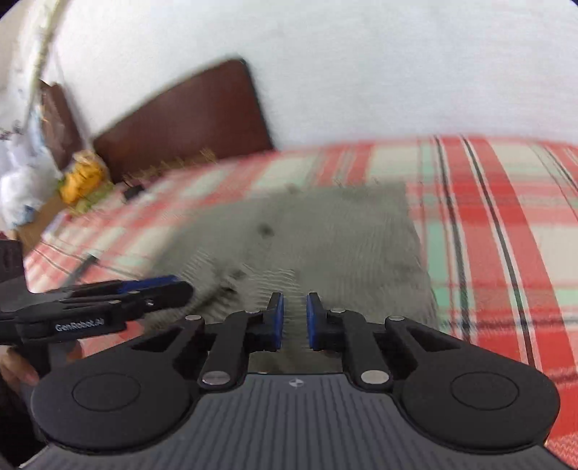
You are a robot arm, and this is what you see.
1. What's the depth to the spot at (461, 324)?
Approximately 163 mm.
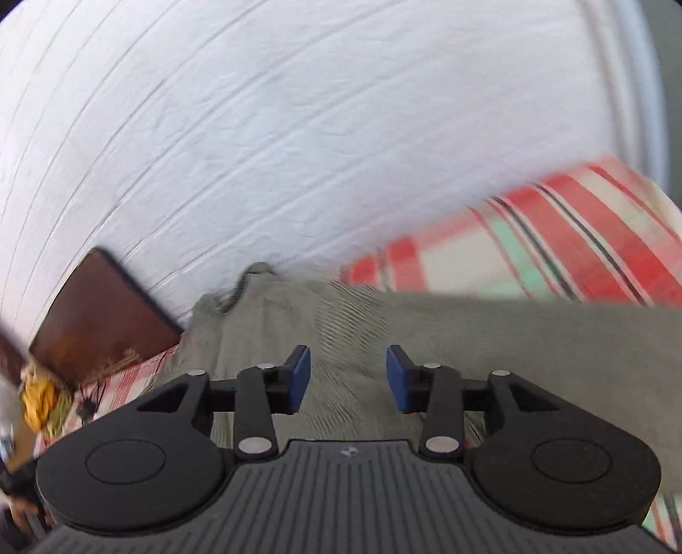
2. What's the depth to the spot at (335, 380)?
Approximately 233 mm.
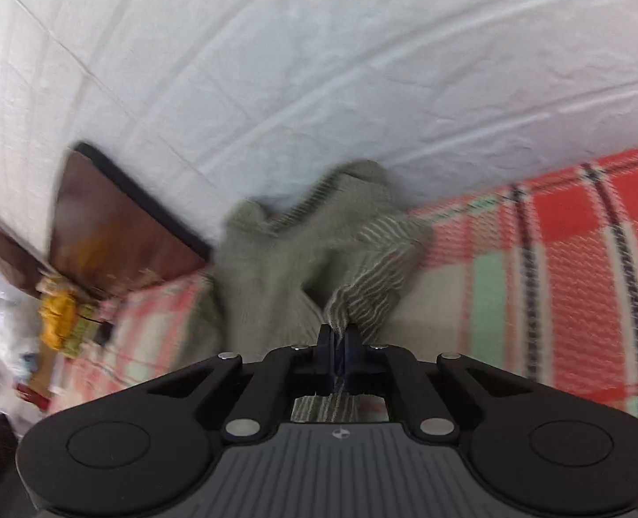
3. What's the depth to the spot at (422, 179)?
Approximately 240 mm.
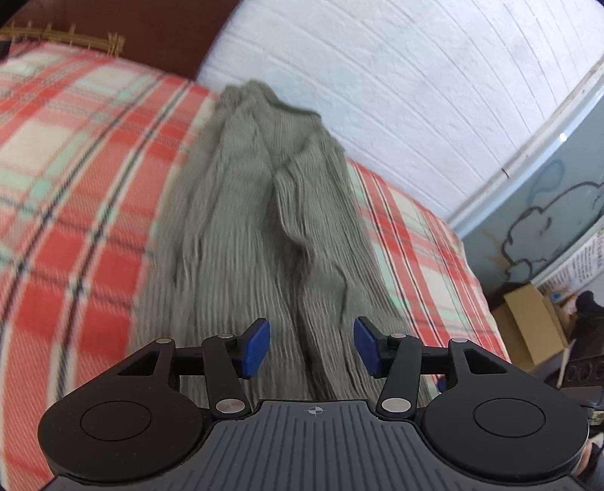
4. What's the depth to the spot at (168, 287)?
Approximately 165 mm.
